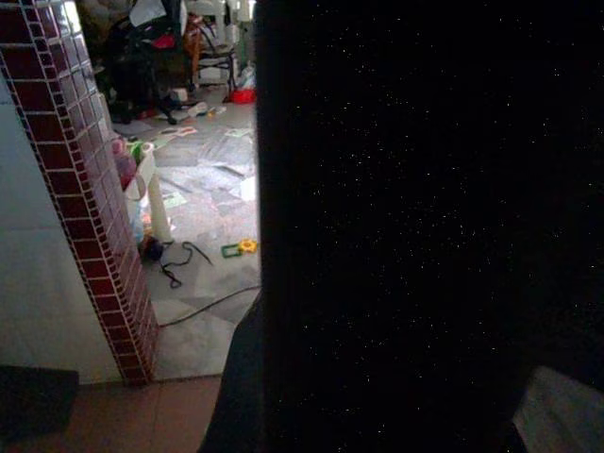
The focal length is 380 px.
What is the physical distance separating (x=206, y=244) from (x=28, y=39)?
0.99 m

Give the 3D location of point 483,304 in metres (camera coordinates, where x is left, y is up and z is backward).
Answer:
(-0.030, -0.014, -0.065)

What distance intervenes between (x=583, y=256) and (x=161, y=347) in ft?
3.79

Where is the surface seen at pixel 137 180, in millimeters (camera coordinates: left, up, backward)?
(455, 114, -1062)

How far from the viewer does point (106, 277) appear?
77.9 cm

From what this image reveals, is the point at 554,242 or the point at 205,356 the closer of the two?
the point at 554,242

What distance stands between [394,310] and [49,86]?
689 millimetres

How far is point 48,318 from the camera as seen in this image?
838mm

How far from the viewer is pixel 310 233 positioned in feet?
0.20

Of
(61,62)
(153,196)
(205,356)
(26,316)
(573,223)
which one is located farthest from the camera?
(153,196)

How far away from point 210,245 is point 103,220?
0.74m

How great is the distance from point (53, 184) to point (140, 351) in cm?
45.0

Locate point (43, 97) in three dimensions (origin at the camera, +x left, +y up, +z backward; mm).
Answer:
(394, 189, -589)

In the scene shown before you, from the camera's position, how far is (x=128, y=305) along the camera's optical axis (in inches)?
33.41

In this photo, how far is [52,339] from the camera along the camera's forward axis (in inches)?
34.34

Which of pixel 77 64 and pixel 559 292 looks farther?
pixel 77 64

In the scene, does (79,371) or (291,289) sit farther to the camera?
(79,371)

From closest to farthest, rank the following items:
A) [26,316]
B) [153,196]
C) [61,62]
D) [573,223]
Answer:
[573,223], [61,62], [26,316], [153,196]

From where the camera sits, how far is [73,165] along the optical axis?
0.65 meters

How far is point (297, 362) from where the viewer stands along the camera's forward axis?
0.07 meters

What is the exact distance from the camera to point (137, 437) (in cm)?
86.8

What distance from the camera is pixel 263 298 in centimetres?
6.6

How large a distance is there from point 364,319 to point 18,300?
963 millimetres
